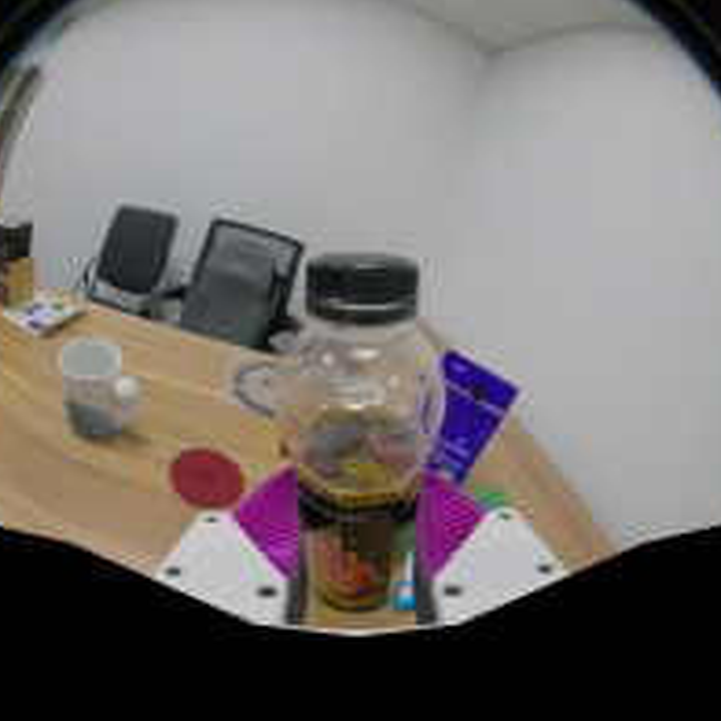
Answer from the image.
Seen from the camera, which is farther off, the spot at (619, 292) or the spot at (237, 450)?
In this photo, of the spot at (619, 292) and the spot at (237, 450), the more distant one is the spot at (619, 292).
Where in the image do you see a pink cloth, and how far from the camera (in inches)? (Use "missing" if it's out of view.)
missing
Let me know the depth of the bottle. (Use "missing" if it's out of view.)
The camera's distance to the bottle comes out to 3.5 in.
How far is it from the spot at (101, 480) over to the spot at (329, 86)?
The real-world distance between the spot at (101, 480) and the spot at (329, 86) is approximately 72.7 in.
